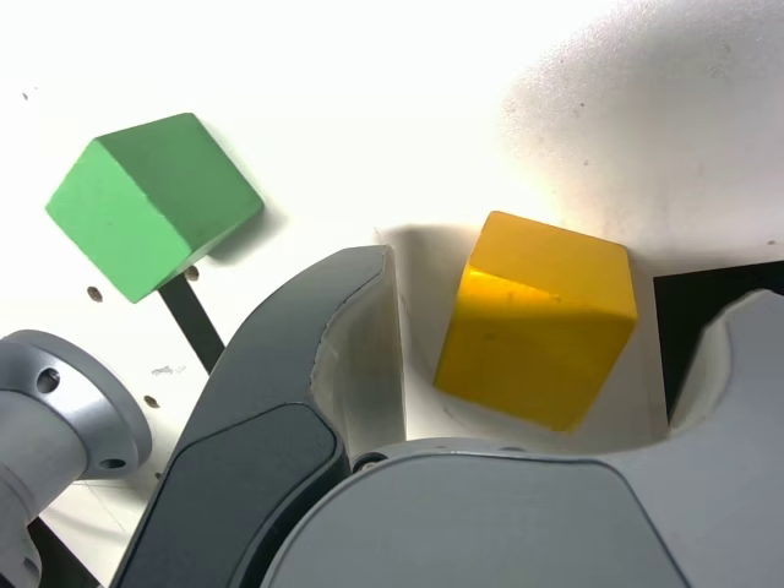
Q1. What horizontal direction, left or right, takes the green cube located at [153, 195] to the yellow cube located at [545, 309] in this picture?
A1. right

Q2. Depth from the camera, the straight black strip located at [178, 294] as reference: is the yellow cube located at [545, 309] farther or closer?
A2. closer

Q3. To end up at the straight black strip, does the green cube located at [153, 195] have to move farther from the camera or closer to it?
A3. farther

Q4. Going by the image alone, is the straight black strip on the right or the left of the yellow cube located at [545, 309]?
A4. left

Q5. For moving the green cube located at [153, 195] to the yellow cube located at [545, 309], state the direction in the image: up or down.
A5. down

Q6. Is the yellow cube located at [545, 309] too wide for gripper fingers that max out at 3.5 inches? Reply YES or NO.
A6. NO

